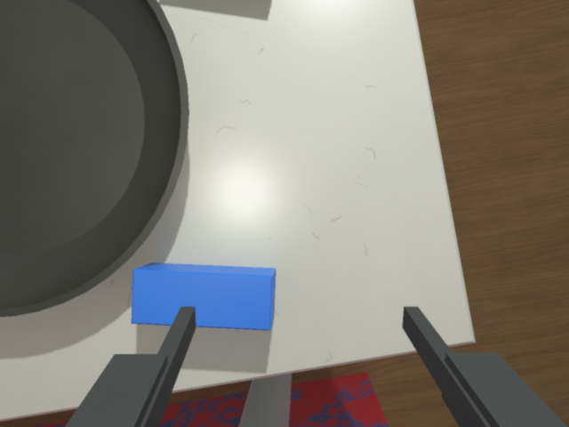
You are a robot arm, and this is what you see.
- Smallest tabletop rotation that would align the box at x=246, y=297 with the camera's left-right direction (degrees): 2
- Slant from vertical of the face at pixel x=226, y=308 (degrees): 90
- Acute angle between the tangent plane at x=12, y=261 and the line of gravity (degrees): 60
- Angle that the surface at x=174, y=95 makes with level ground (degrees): 46
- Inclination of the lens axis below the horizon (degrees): 88
